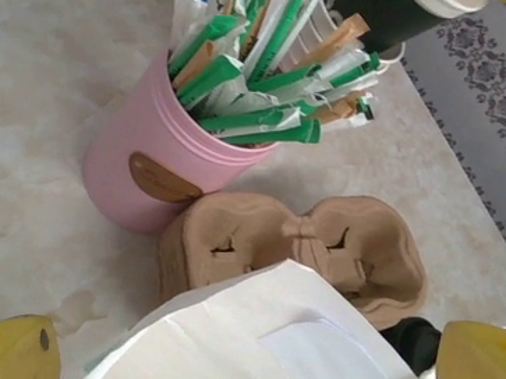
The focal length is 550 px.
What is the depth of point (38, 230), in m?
0.41
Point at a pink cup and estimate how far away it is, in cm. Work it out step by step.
Location: (149, 162)
Edge pixels: (113, 115), (203, 192)
Span in pixels = √((203 − 113)² + (192 − 115)²) = 118 px
True span ≈ 8.7 cm
Depth = focal length × true span ÷ span in pixels = 550 × 8.7 ÷ 118 = 40.6 cm
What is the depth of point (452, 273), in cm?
65.6
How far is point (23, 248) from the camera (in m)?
0.40
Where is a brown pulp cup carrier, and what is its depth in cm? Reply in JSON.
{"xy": [351, 238], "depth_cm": 48.7}
